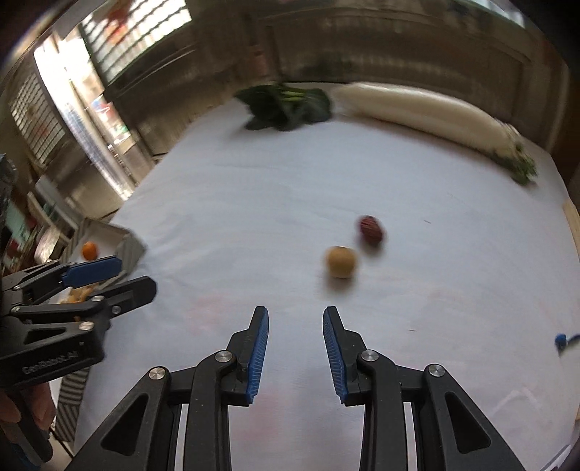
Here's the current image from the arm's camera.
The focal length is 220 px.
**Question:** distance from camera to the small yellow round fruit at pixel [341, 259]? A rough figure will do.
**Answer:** Maybe 16cm.

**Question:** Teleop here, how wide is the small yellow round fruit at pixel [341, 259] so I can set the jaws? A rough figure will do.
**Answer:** I'd say 2cm.

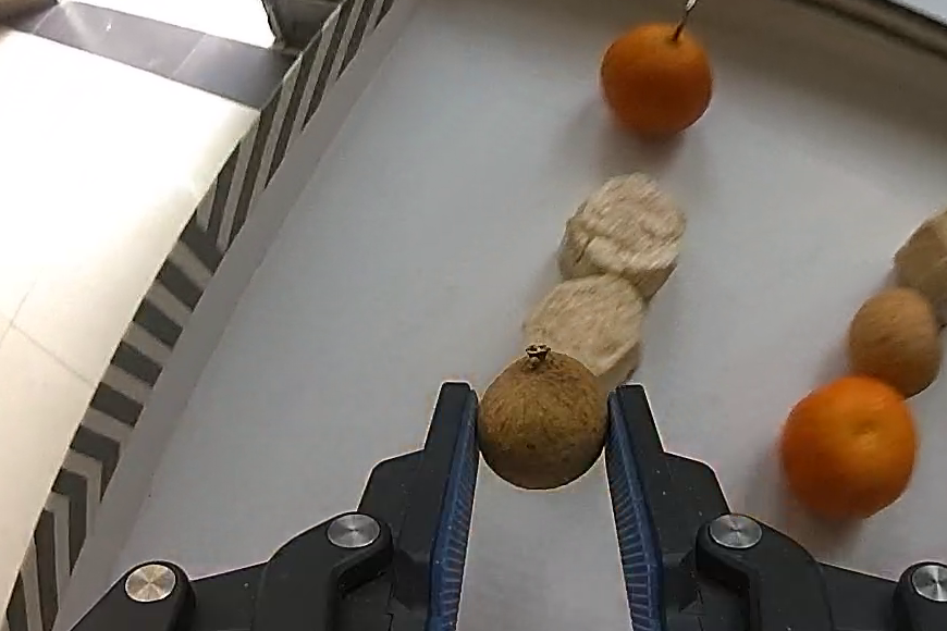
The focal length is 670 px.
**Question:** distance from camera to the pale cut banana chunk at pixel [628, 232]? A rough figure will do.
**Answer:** Maybe 16cm.

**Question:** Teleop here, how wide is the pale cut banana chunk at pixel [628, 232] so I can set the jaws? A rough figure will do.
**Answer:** I'd say 3cm.

